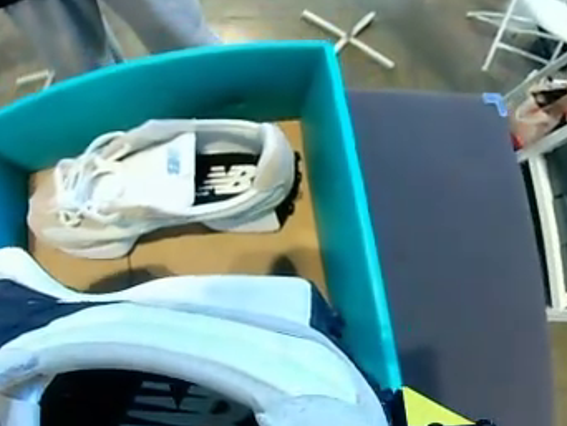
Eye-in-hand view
dist pixel column 388, row 335 to the blue shoebox at column 352, row 209 (centimeters) ... 9.6
the blue shoebox at column 352, row 209 depth (from camera) (centimeters) ... 25.5
estimated depth of pixel column 101, row 196 (centimeters) ... 27.9
sensor-to-pixel column 262, row 27 distance (centimeters) ... 135.5
